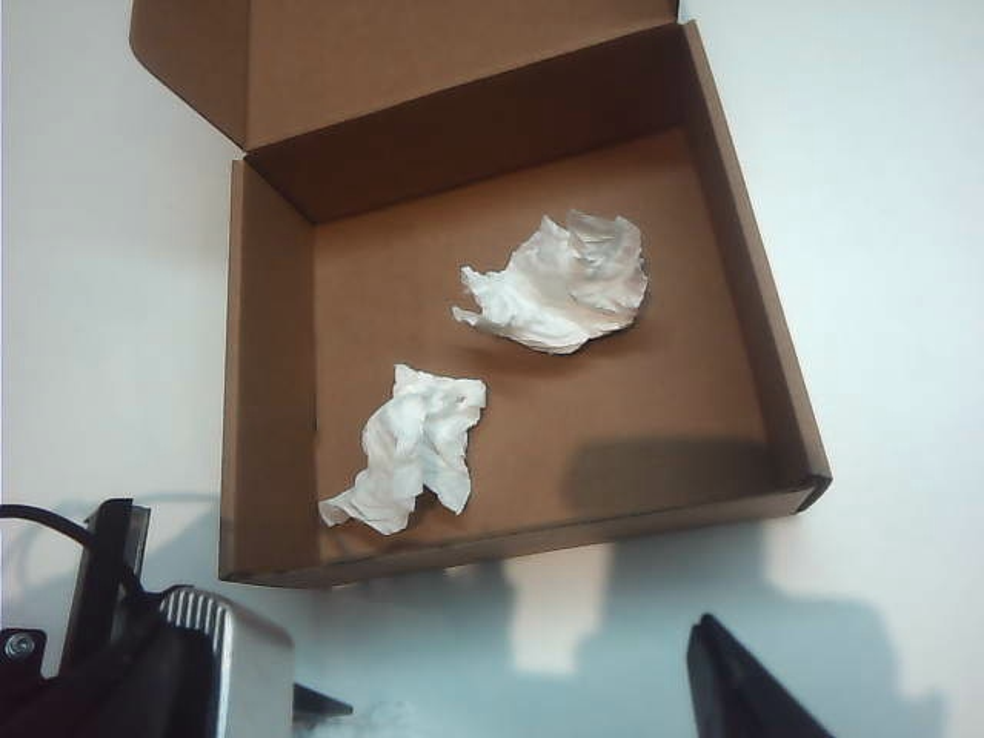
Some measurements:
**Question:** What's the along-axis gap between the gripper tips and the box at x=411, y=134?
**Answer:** 25.2 centimeters.

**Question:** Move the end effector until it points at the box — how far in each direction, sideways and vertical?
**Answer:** 3.6 centimeters left, then 0.8 centimeters up.

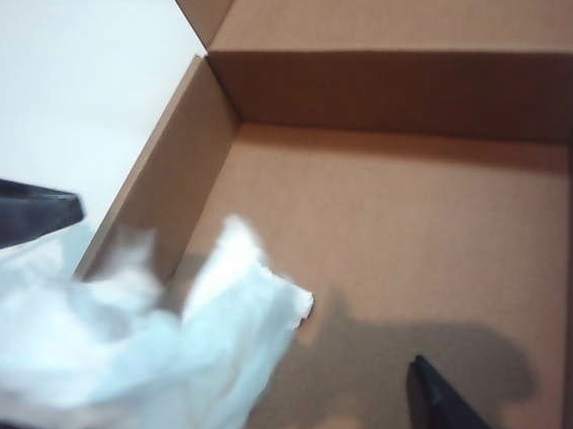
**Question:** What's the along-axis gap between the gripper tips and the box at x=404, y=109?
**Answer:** 17.4 centimeters.

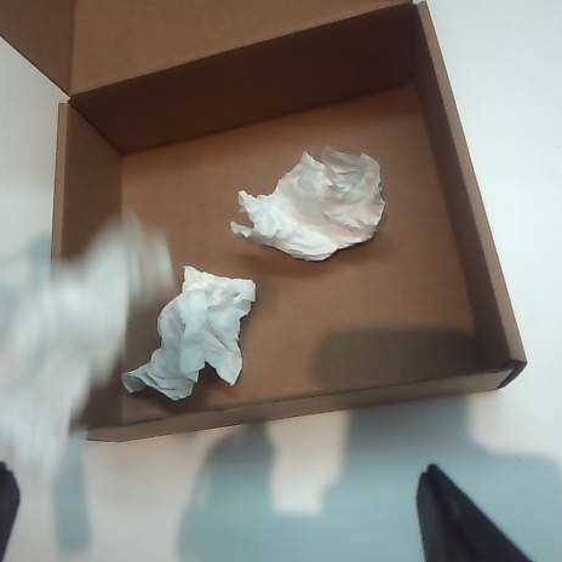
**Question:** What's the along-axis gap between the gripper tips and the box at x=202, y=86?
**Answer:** 25.3 centimeters.

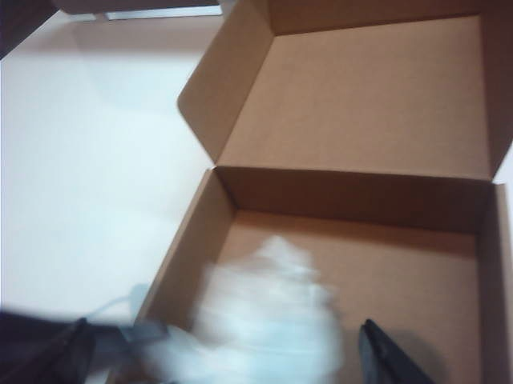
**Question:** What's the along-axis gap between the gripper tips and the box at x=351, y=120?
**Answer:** 20.3 centimeters.

